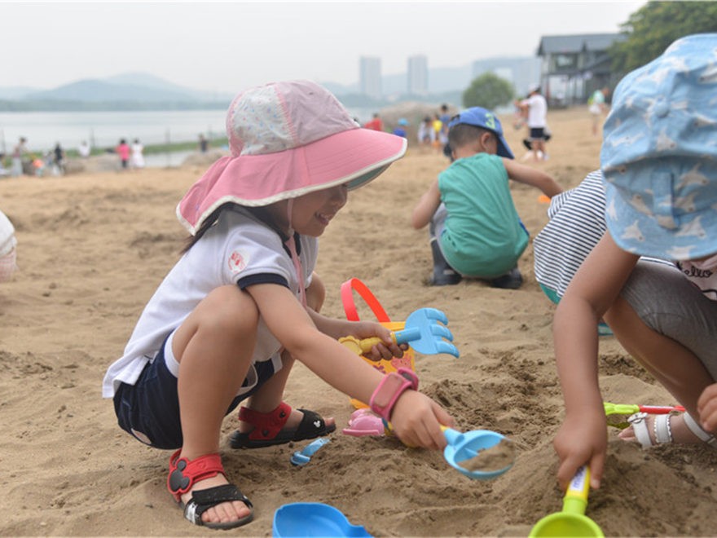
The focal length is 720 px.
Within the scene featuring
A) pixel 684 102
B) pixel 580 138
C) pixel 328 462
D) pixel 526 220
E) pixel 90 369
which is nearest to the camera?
pixel 684 102

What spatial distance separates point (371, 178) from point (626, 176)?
0.86 metres

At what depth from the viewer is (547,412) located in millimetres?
2191

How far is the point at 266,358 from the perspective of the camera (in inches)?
75.8

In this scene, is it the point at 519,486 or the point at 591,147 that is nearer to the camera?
the point at 519,486

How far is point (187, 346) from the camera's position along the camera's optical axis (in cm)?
167

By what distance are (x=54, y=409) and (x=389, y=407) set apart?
5.26 feet

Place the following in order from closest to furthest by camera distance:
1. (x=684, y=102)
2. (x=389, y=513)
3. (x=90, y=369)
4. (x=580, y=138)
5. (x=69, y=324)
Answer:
(x=684, y=102), (x=389, y=513), (x=90, y=369), (x=69, y=324), (x=580, y=138)

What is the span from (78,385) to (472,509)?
5.91 ft

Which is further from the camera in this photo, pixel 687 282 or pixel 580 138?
pixel 580 138

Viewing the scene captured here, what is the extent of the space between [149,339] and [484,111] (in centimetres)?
294

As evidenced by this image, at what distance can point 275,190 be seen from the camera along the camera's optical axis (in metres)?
1.73

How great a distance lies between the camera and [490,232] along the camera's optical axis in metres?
3.76

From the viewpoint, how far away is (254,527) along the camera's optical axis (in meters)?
1.61

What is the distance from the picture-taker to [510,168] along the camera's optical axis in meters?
3.87

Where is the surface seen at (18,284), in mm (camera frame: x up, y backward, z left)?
(-96, -4521, 2165)

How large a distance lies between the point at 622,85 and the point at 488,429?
108 centimetres

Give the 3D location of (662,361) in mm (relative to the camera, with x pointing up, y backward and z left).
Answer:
(-215, -1681, -706)

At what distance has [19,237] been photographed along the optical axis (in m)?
6.03

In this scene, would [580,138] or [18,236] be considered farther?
[580,138]

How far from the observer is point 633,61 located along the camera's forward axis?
35834 mm

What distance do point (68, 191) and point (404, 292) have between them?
22.1ft

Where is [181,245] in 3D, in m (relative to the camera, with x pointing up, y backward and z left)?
(0.17, -5.29, 1.31)
